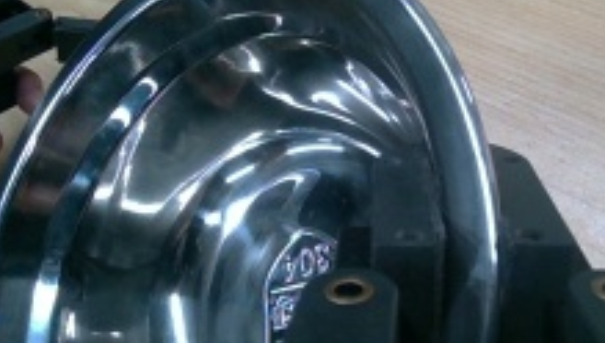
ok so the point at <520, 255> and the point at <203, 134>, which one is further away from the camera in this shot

the point at <203, 134>

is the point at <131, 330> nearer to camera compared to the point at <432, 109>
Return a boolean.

false

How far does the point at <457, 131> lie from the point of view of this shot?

8.4 centimeters

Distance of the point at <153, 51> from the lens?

17.9 centimeters

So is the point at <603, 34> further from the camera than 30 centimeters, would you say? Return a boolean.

false

